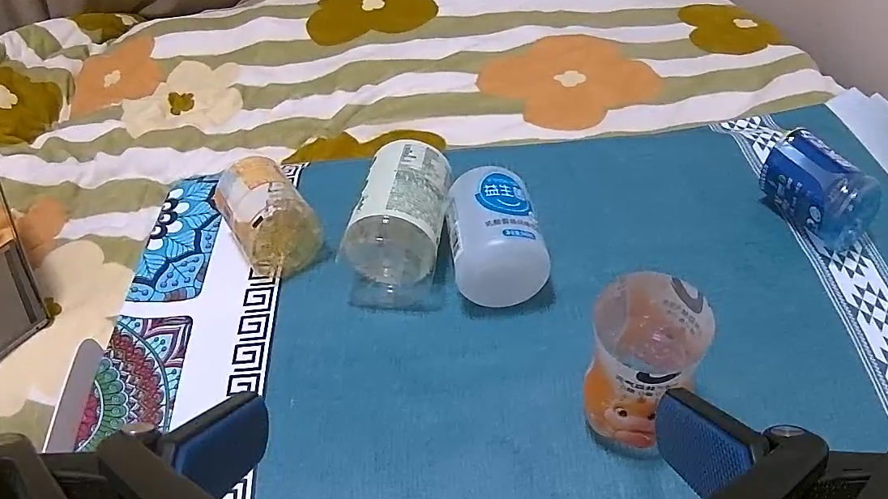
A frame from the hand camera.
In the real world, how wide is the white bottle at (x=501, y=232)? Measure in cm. roughly 5.6 centimeters
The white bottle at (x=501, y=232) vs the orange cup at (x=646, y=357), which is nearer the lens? the orange cup
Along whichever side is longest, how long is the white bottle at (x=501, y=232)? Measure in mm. roughly 93 millimeters
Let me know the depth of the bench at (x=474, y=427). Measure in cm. roughly 33.6 centimeters
